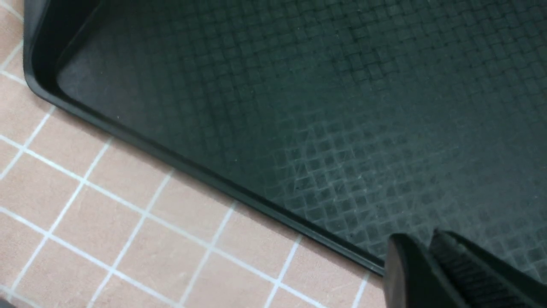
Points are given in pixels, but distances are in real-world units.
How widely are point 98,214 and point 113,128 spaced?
0.192 feet

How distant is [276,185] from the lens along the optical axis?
0.268 metres

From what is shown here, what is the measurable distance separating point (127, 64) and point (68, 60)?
4.2 centimetres

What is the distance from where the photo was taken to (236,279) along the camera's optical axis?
25.6 centimetres

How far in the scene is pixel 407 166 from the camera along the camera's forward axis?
0.277 meters

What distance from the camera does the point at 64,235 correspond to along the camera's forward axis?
256 mm

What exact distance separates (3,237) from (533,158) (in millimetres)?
369

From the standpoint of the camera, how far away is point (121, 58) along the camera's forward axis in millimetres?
287

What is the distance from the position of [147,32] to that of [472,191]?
0.868ft

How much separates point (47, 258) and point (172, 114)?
12.4 cm

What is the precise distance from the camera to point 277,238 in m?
0.263

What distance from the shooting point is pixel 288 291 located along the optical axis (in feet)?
0.838

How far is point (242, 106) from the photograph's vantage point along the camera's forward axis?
0.924 ft

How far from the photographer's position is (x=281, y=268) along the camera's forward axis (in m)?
0.259

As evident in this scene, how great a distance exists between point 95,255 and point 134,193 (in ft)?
0.150

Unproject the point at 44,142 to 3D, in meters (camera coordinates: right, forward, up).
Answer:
(-0.165, 0.270, 0.013)

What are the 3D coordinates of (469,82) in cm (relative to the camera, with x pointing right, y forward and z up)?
(14.3, 29.8, 6.0)

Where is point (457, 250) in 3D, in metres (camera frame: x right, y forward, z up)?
(0.043, 0.096, -0.022)
